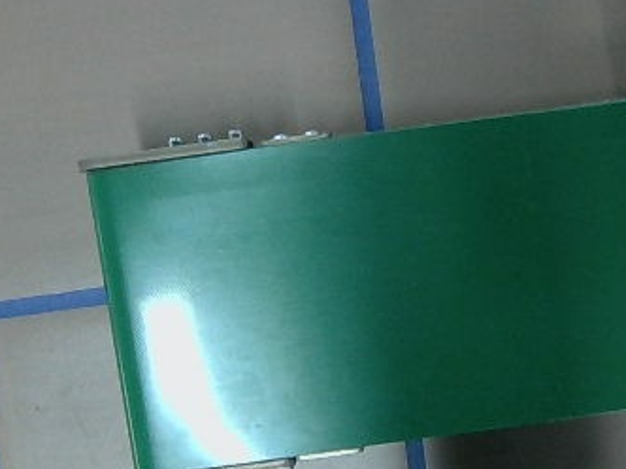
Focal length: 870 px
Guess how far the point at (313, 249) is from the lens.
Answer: 414 millimetres from the camera.
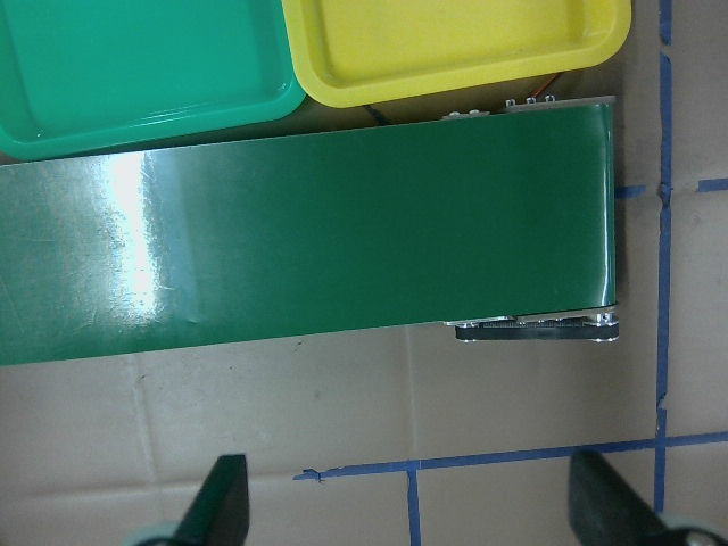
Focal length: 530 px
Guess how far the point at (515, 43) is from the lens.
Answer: 430 millimetres from the camera.
